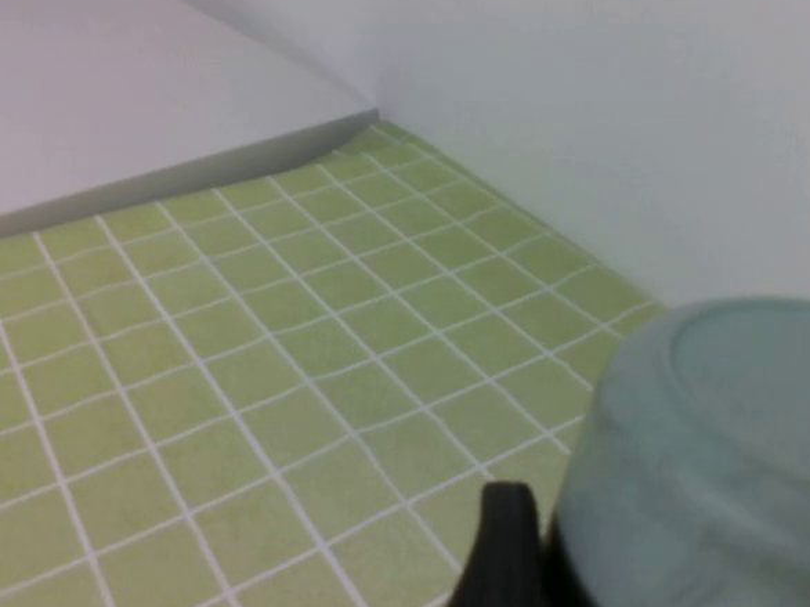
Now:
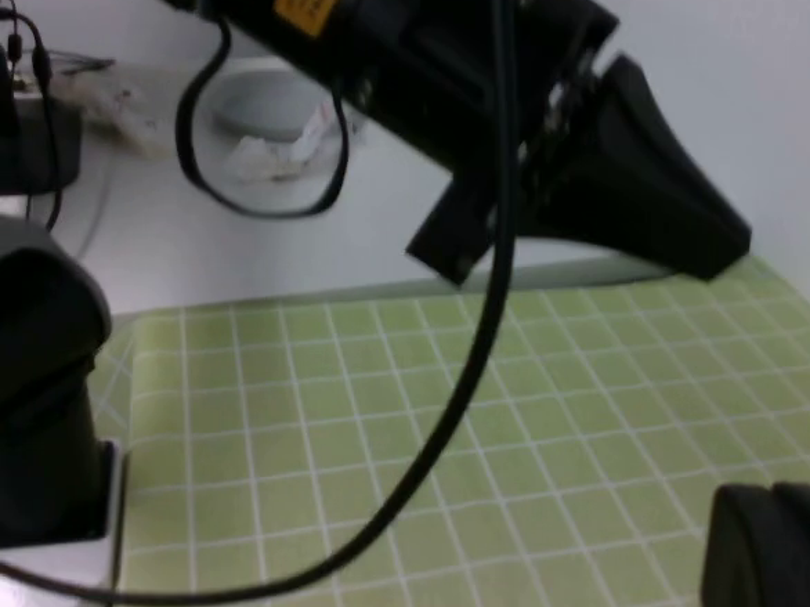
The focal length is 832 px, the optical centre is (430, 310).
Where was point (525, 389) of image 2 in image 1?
[69, 340]
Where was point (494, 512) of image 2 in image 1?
out of view
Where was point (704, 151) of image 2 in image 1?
[302, 12]
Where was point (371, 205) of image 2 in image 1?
out of view
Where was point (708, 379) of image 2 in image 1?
[326, 268]
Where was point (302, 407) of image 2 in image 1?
out of view
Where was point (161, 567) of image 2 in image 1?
out of view
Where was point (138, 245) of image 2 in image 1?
out of view
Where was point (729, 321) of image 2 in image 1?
[355, 197]
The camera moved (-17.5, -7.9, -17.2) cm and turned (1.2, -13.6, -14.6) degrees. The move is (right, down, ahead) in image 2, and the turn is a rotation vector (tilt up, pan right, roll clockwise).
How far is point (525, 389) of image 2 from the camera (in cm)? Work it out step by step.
In image 1: (69, 340)
Lens distortion: small
Corrected for the turn = (69, 340) rotated by (-1.2, 13.6, 14.6) degrees = (285, 293)
Parallax in x = 285 - 525 = -240 px
Pixels from centre = 285 - 430 = -145 px
Depth = (focal length * move right - pixels from centre * move ahead) / parallax = (832 * (-17.5) - (-145) * (-17.2)) / (-240) = (-14560 - 2494) / (-240) = -17054 / (-240) = 71.1 cm
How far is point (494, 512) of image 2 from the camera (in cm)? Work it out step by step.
In image 1: out of view, so can't triangulate
Estimated depth: about 60.3 cm
